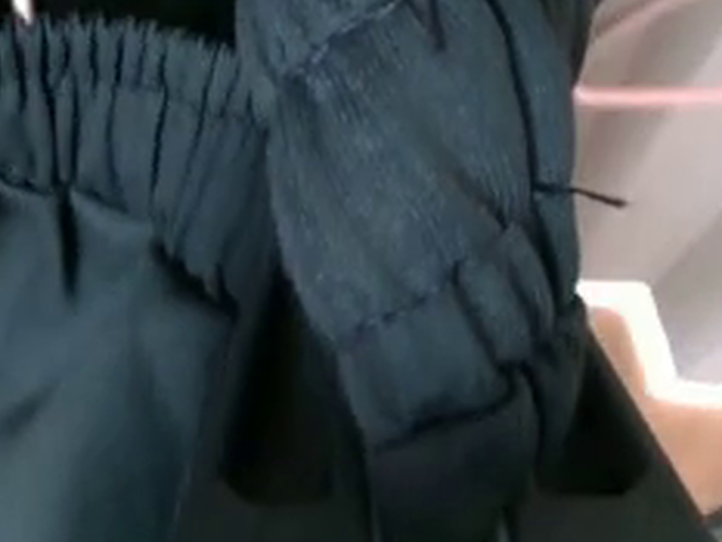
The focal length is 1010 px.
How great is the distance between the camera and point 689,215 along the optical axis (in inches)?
47.57

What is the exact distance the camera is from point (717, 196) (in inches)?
45.81

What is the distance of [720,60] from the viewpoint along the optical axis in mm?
967

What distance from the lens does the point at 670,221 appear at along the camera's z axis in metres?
1.23
